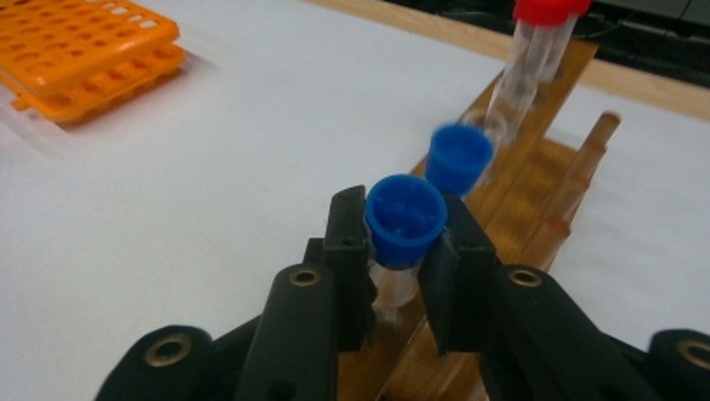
<question>I need to know: is pixel x=653, y=153 nearer the camera than pixel x=141, y=261 is?</question>
<answer>nope</answer>
<question>Depth estimate for the rack at x=528, y=190, please. Answer in cm. Roughly is fine. Write numbers in words.</question>
<answer>twenty-three centimetres</answer>
<question>Which object, pixel x=169, y=299 or pixel x=702, y=151, has more distance to the camera?</question>
<answer>pixel x=702, y=151</answer>
